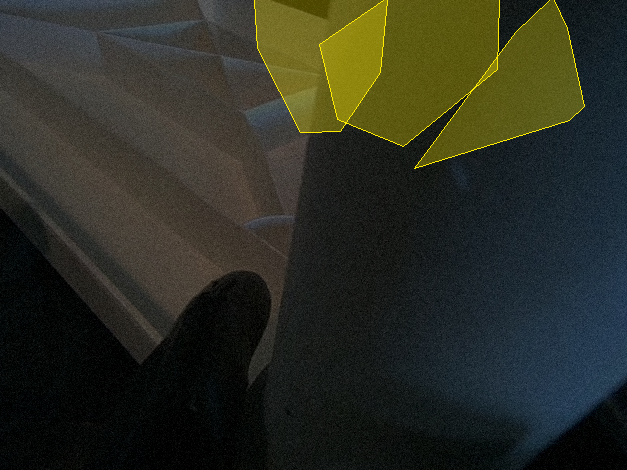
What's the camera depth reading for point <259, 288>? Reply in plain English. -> Point <259, 288> has a depth from the camera of 3.5 inches.
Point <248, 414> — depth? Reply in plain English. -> Looking through the camera, point <248, 414> is about 2.6 inches away.
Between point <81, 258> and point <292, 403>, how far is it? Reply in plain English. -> The 3D distance between point <292, 403> and point <81, 258> comes to 4.8 inches.
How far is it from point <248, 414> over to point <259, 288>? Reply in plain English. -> The direct distance between point <248, 414> and point <259, 288> works out to 1.2 inches.
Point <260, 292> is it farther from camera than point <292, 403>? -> Yes.
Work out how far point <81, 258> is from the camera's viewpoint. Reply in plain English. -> The depth of point <81, 258> is 5.9 inches.
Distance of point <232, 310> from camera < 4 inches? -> Yes.
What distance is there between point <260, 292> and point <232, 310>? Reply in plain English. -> Measured in 3D, the distance from point <260, 292> to point <232, 310> is 0.6 inches.
